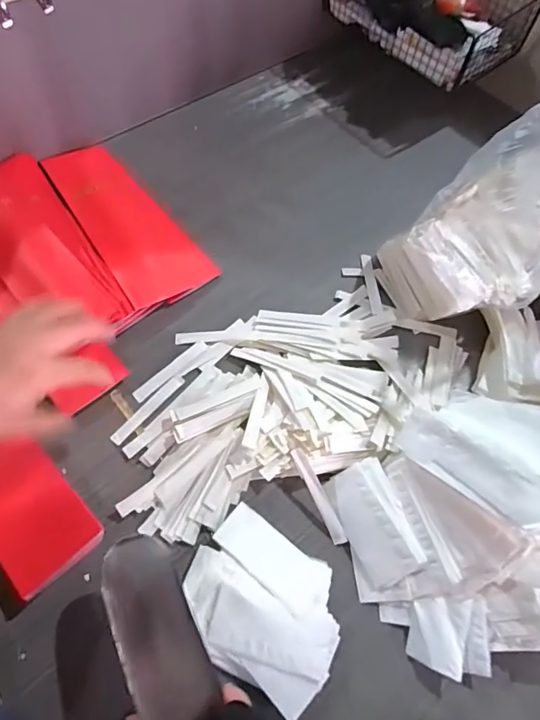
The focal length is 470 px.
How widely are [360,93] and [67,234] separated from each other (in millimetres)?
542

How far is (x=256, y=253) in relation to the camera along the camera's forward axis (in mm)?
572

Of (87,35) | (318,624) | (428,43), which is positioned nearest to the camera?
(318,624)

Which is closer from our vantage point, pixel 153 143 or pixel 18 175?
pixel 18 175

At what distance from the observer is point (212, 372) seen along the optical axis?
49.8 cm

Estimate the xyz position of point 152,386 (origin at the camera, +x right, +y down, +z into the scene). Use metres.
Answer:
(-0.124, 0.026, 0.487)

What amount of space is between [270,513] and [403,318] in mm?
264

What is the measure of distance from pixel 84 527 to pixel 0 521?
70mm

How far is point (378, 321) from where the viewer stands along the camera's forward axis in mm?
541

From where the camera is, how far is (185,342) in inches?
20.10

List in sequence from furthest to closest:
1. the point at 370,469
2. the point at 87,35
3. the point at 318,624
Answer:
1. the point at 87,35
2. the point at 370,469
3. the point at 318,624

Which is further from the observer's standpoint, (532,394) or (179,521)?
(532,394)

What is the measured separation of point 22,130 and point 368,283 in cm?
52.7

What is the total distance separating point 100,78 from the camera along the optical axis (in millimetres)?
591

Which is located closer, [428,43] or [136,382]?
[136,382]

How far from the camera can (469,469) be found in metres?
0.417

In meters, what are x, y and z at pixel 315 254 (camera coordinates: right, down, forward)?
(0.055, -0.133, 0.583)

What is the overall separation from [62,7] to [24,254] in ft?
0.913

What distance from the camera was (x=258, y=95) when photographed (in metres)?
0.713

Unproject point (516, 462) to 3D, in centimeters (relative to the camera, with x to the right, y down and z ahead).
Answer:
(19.8, 8.1, 40.6)

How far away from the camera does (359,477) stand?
0.453 meters

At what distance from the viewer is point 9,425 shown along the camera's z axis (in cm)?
33.7

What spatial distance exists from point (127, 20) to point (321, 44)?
38.0 cm
